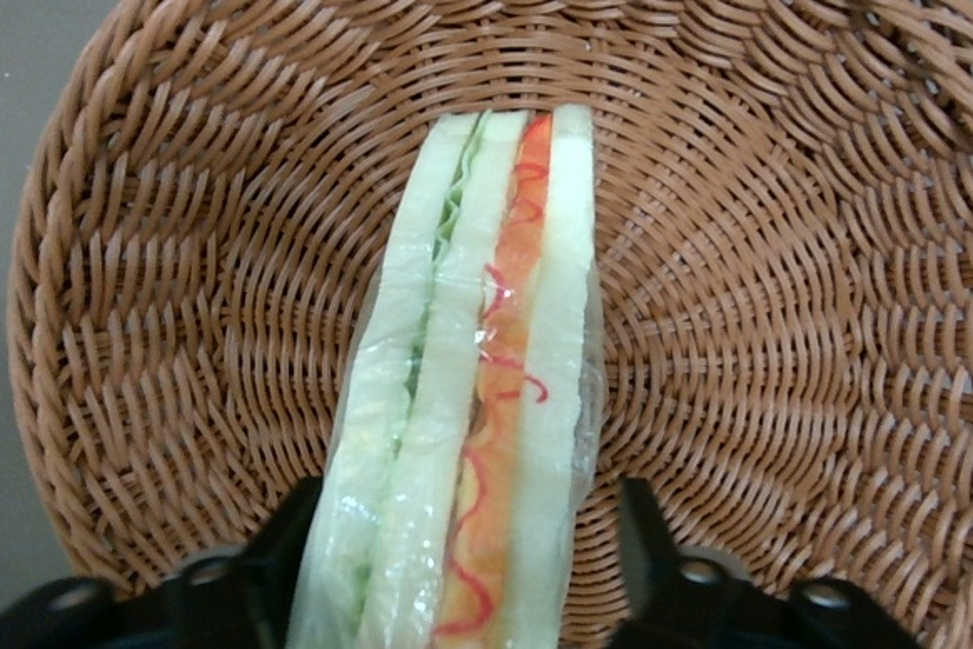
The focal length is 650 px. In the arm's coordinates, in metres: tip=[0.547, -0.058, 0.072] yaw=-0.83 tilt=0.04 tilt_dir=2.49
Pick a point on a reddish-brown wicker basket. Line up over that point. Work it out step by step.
Reddish-brown wicker basket: pixel (823, 304)
Going straight down, the gripper lands at: (478, 501)
Gap right in the picture: about 0.105 m
Gap up in the picture: about 0.039 m
Picture right, in the arm's axes = (cos(yaw), sin(yaw)) = (cos(-0.83), sin(-0.83)) = (0.675, -0.738)
Picture up, in the arm's axes = (-sin(yaw), cos(yaw)) = (0.738, 0.675)
Move = gap right * picture right + gap up * picture up = 0.105 * (0.675, -0.738) + 0.039 * (0.738, 0.675) = (0.100, -0.051) m
Target = tip + move = (0.547, -0.058) + (0.100, -0.051) = (0.647, -0.109) m
Distance to move = sqrt(0.100^2 + (-0.051)^2) = 0.112 m
Already lined up (within 0.02 m)? 0.112 >= 0.02, so no
